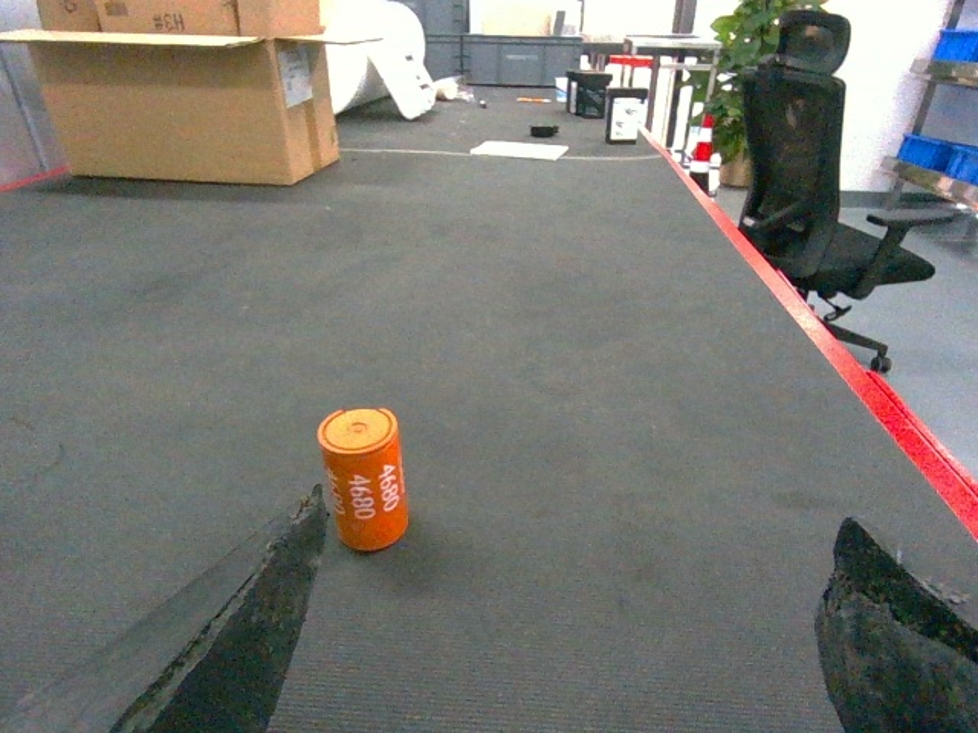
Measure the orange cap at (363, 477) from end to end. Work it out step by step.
Physical size ≈ 9.1 cm
Endpoints: (355, 408), (373, 552)
Apparent size = √((373 − 355)² + (552 − 408)²) = 145 px
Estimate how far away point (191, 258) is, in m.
0.83
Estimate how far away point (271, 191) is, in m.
1.12
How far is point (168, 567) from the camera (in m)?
0.37
